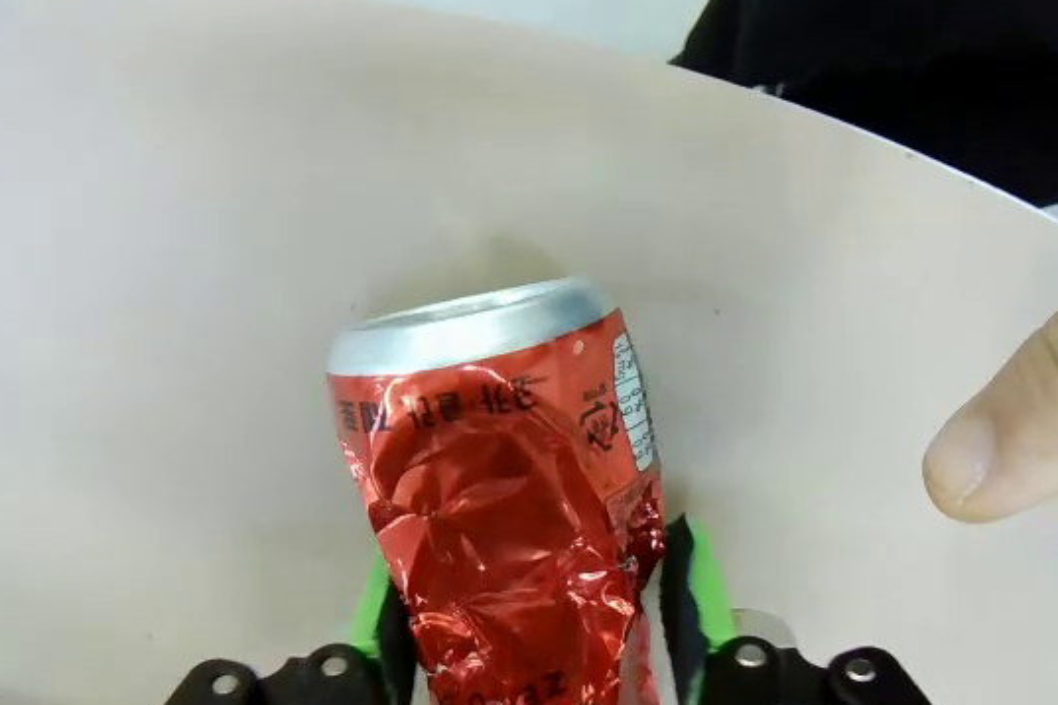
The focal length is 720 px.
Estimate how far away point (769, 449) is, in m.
0.153
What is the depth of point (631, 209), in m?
0.144
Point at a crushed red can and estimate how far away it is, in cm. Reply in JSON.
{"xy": [495, 424], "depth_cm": 10.6}
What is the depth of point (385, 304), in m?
0.147
